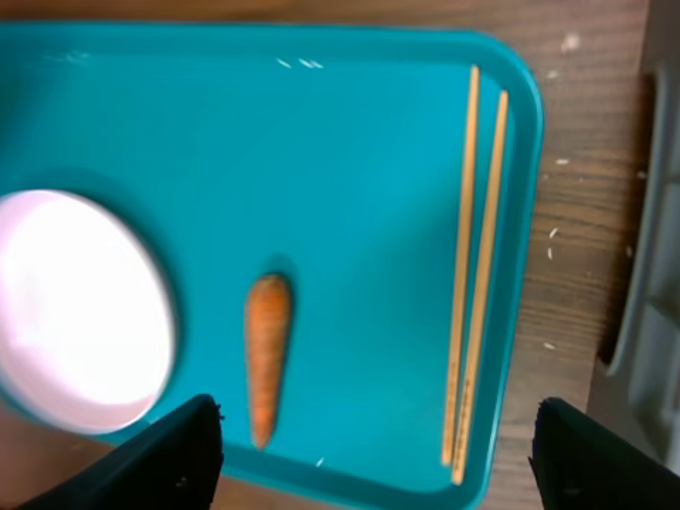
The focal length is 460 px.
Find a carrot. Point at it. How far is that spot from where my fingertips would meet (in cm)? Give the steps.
Where the fingertips would meet: at (374, 422), depth ≈ 9.5 cm
Carrot: at (268, 319), depth ≈ 28.5 cm
Forward = object depth − fingertip depth = 28.5 − 9.5 = 19.0 cm
Right of the fingertips ≈ -6.6 cm
Down from the fingertips ≈ 0.6 cm
Straight-line distance = √(forward² + right² + down²) = √(19.0² + (-6.6)² + 0.6²) = 20.1 cm
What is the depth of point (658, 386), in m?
0.187
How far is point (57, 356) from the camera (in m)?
0.370
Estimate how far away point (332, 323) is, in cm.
30.1
